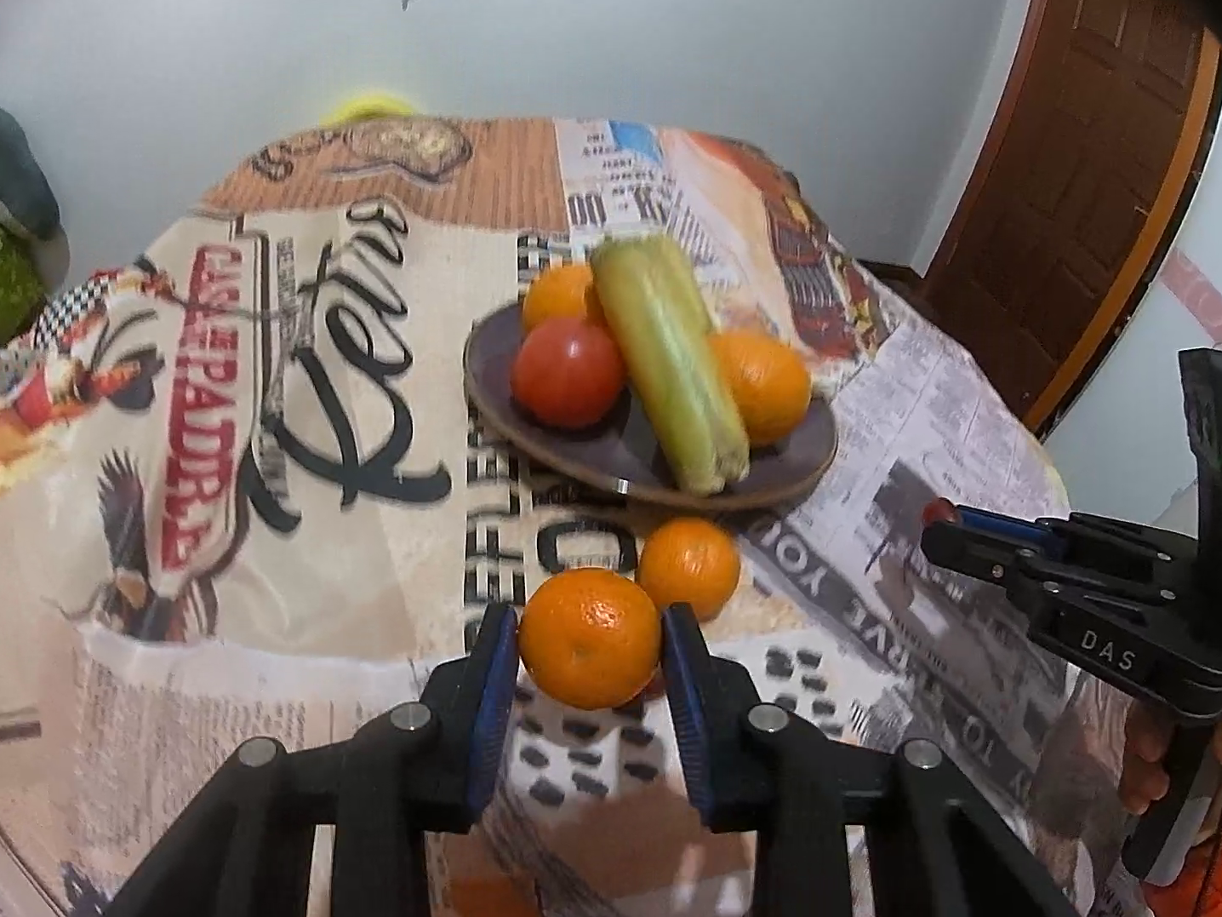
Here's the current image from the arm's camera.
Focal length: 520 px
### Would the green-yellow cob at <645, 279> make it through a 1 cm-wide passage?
no

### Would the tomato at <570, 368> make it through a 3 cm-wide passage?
no

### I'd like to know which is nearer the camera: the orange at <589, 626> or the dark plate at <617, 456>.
The orange is closer to the camera.

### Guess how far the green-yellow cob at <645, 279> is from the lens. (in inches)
Its depth is about 8 in.

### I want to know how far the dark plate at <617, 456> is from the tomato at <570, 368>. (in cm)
Approximately 4 cm.

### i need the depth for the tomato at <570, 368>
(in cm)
Around 20 cm.

